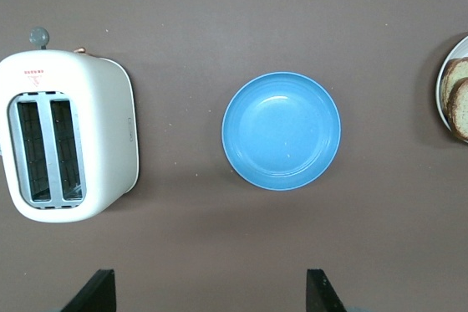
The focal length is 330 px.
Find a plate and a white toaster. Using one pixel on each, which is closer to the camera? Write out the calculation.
Plate: at (281, 122), depth ≈ 55.2 cm
White toaster: at (65, 107), depth ≈ 41.8 cm
Comparison: 41.8 < 55.2
Closer to the camera: white toaster
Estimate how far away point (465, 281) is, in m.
0.61
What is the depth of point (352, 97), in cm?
55.2
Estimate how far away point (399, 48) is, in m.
0.54
